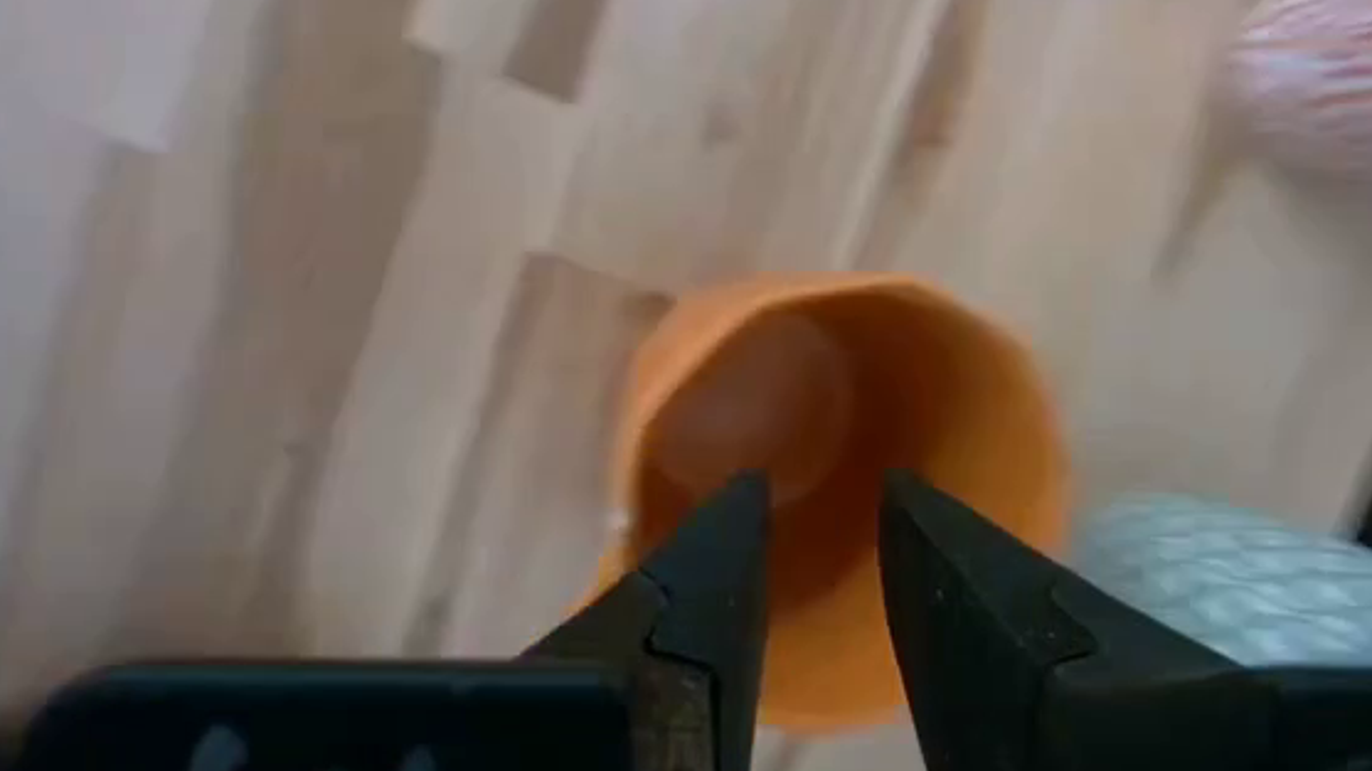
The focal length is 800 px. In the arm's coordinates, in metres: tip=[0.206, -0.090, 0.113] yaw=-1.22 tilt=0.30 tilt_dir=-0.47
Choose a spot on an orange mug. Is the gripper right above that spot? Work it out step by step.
Orange mug: pixel (819, 380)
Going straight down, the gripper lands at: (704, 374)
Offset right in the image ~ 0.033 m
Offset up in the image ~ -0.003 m
Image right, in the arm's axes = (cos(yaw), sin(yaw)) = (cos(-1.22), sin(-1.22)) = (0.344, -0.939)
Image up, in the arm's axes = (-sin(yaw), cos(yaw)) = (0.939, 0.344)
Move = offset right * image right + offset up * image up = 0.033 * (0.344, -0.939) + (-0.003) * (0.939, 0.344) = (0.009, -0.032) m
New position = tip + move = (0.206, -0.090) + (0.009, -0.032) = (0.215, -0.122) m
Distance to move = sqrt(0.009**2 + (-0.032)**2) = 0.033 m
Lined up (within 0.02 m)? 0.033 >= 0.02, so no
